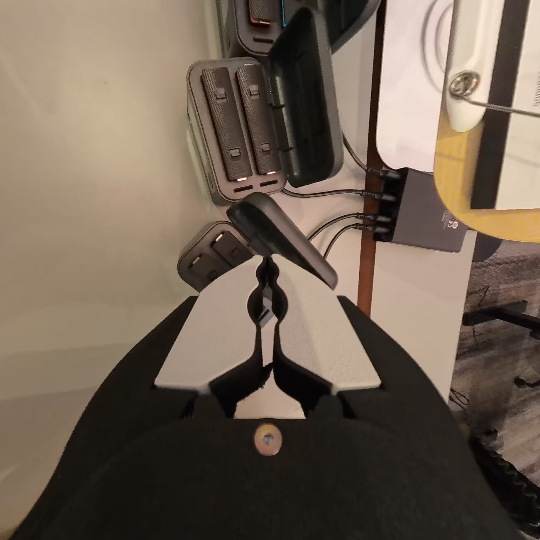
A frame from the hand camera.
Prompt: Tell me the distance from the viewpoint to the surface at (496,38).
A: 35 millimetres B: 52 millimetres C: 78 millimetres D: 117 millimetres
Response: D

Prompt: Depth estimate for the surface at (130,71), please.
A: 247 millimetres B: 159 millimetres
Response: B

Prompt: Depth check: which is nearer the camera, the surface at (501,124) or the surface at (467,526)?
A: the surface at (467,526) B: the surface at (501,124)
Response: A

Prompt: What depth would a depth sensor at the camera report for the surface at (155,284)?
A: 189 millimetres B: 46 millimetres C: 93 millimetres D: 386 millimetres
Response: A

